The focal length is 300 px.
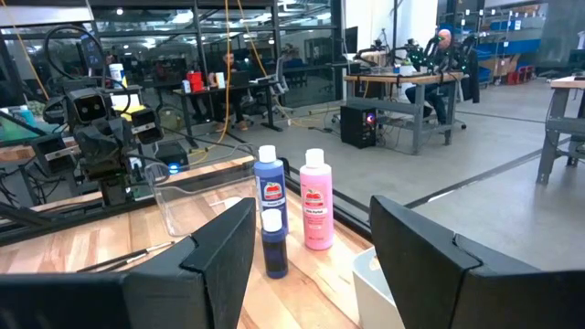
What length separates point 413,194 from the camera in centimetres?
244.1

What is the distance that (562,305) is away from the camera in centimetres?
3.9

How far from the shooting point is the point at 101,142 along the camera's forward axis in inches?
18.29

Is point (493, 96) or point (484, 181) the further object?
point (493, 96)

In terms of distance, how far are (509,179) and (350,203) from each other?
1427 millimetres

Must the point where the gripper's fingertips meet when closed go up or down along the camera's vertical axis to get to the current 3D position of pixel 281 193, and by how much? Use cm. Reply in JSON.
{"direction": "down", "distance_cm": 3.4}

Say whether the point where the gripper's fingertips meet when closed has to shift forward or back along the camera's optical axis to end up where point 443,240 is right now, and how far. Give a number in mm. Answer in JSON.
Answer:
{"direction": "back", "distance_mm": 39}

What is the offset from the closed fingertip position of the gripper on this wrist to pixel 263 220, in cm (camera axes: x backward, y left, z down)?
(-30.6, 4.9, 6.3)

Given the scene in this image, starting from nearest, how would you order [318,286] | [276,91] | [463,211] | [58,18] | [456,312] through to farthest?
1. [456,312]
2. [318,286]
3. [463,211]
4. [58,18]
5. [276,91]

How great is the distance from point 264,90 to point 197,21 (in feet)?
4.34

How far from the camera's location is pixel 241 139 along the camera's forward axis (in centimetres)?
450.4

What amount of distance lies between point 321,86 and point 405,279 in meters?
5.50

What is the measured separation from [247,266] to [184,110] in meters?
4.15

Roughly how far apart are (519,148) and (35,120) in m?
4.07

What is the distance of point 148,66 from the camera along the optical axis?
3.94 metres

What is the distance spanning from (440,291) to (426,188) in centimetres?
269.2

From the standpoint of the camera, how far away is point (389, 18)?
398.2 centimetres

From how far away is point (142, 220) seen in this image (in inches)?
24.61

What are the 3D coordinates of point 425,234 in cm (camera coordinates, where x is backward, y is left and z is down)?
(-7.4, -3.4, 1.8)

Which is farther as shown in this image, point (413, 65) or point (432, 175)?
point (413, 65)

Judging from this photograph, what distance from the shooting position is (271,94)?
473.0 centimetres

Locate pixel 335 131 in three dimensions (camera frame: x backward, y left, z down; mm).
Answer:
(-4468, -672, -464)

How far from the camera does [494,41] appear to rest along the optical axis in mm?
5039

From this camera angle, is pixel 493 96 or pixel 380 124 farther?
pixel 493 96

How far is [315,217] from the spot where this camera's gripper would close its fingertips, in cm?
36.3

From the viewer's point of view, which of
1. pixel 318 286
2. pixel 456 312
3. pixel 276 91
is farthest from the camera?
pixel 276 91

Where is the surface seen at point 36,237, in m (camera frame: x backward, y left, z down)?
(-0.588, 0.509, 0.150)
